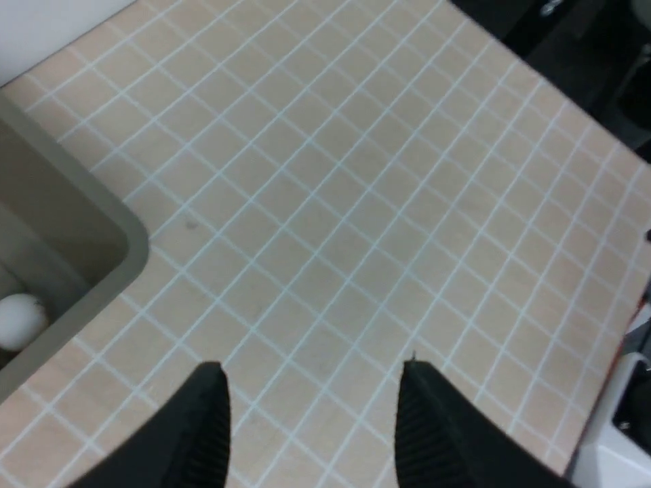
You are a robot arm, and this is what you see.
[request] I need to know if the point at [354, 377] is closer than 100 cm to the camera.
[reply] yes
[request] Is the gap between the camera and the point at [238, 442] smaller than 70 cm?
[reply] yes
[request] In terms of distance from the camera, does the point at [446, 168] exceed the point at [475, 453]?
[reply] yes
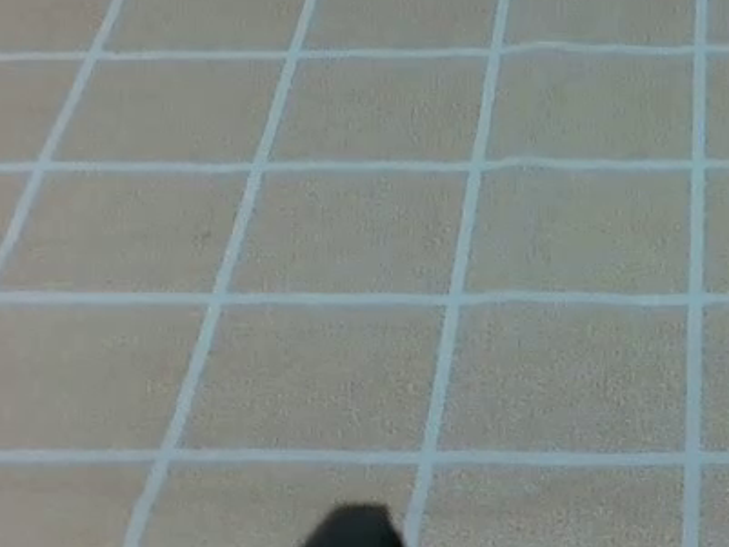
[request] I need to know if the point at [142, 271] is closer than 60 cm to the camera.
[reply] yes
[request] Is the gap between the camera and the point at [602, 202] smaller than 50 cm?
[reply] yes
[request] In terms of distance from the camera, does the point at [108, 13] exceed the point at [491, 395]?
[reply] yes
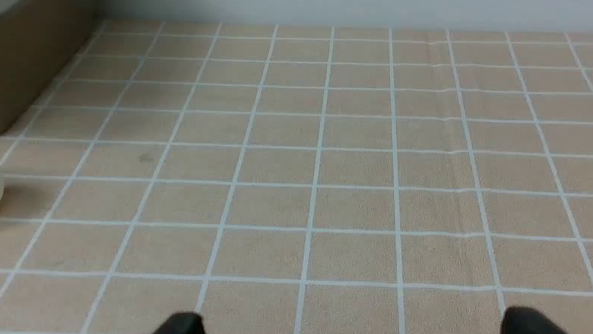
[request] I need to know if the point at [219, 6] is closer than 40 cm to the camera.
[reply] no
[request] Is the gap between the camera and the point at [19, 244] smaller than 20 cm?
[reply] no
[request] In terms of distance from the camera, does the point at [346, 70] exceed the point at [305, 299]?
[reply] yes
